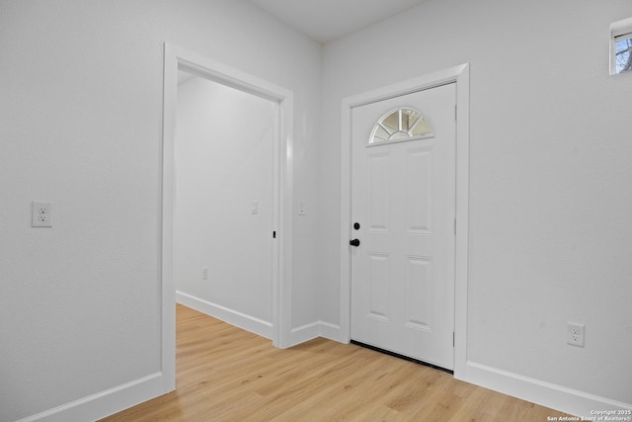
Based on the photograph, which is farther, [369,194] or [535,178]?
[369,194]

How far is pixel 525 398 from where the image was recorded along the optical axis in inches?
82.0

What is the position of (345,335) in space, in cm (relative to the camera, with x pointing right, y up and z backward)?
(26, -109, -304)

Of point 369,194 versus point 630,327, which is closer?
point 630,327

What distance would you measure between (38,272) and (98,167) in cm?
60

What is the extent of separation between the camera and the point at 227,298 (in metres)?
3.62

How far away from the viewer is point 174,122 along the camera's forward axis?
2227 millimetres

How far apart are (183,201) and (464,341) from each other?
357 centimetres

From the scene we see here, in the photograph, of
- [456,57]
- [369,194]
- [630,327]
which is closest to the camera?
[630,327]

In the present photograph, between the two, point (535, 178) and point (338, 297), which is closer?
point (535, 178)

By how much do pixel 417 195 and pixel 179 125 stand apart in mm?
3327

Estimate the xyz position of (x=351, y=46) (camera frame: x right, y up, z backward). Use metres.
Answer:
(0.31, 1.46, -3.09)

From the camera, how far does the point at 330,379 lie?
2.34 meters

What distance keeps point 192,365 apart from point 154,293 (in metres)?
0.77

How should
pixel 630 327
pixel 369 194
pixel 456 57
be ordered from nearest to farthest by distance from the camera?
1. pixel 630 327
2. pixel 456 57
3. pixel 369 194

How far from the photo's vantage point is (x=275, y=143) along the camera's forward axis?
3.00m

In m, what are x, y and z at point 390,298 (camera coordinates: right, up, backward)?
(0.60, -0.71, -2.80)

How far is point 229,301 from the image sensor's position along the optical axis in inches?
141

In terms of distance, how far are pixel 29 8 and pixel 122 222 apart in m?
1.13

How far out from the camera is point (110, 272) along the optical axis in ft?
6.36

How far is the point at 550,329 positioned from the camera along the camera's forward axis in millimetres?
2033

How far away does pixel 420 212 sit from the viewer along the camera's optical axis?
103 inches

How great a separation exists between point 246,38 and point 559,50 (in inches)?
82.2
